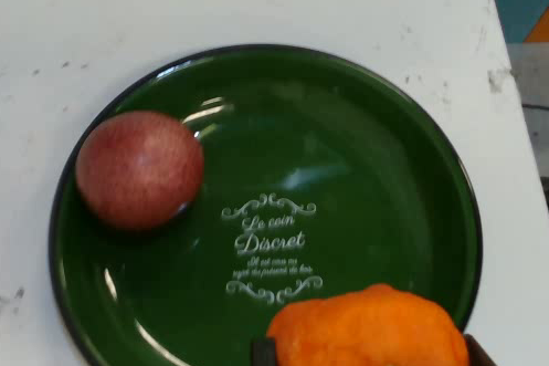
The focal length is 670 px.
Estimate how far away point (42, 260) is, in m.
0.377
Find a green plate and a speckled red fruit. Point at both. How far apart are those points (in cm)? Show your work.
Green plate: at (336, 192), depth: about 38.8 cm
Speckled red fruit: at (140, 160), depth: about 33.0 cm
Gap across the image: about 10.5 cm
Depth gap = 38.8 - 33.0 = 5.8 cm
Straight-line distance = sqrt(gap across the image^2 + depth gap^2) = sqrt(10.5^2 + 5.8^2) = 12.0 cm
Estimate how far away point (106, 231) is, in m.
0.372
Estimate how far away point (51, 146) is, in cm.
39.8
